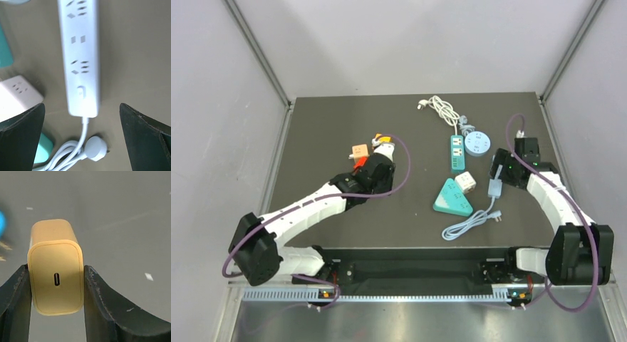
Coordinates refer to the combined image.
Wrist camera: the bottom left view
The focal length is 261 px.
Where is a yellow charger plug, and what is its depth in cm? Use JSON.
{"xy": [55, 267], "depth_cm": 13.1}
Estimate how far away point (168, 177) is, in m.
0.27
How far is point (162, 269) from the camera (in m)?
0.27
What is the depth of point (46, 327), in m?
0.27
